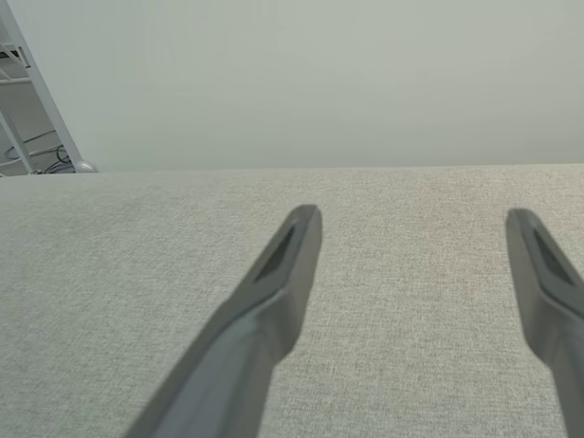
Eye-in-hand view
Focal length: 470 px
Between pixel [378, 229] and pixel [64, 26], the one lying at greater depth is pixel [64, 26].
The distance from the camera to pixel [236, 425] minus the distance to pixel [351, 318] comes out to -22.2 centimetres.
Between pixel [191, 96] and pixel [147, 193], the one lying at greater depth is pixel [191, 96].
